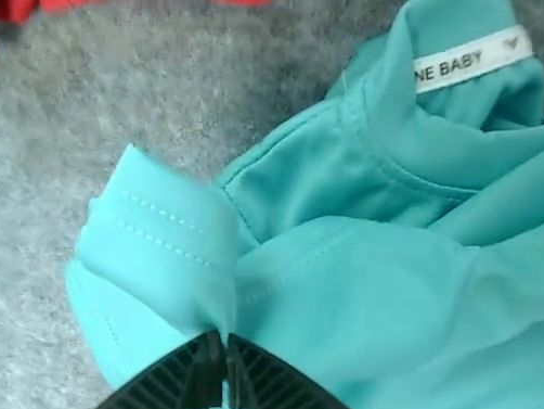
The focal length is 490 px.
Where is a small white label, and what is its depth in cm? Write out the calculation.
Location: (461, 64)
Opposite edges: (466, 43), (477, 76)
Span in the image = √((477 − 466)² + (76 − 43)²) = 35 px
True span ≈ 1.2 cm
Depth = focal length × true span / span in the image = 490 × 1.2 / 35 = 16.8 cm
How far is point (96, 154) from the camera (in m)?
0.20
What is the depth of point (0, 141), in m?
0.21
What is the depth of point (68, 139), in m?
0.20
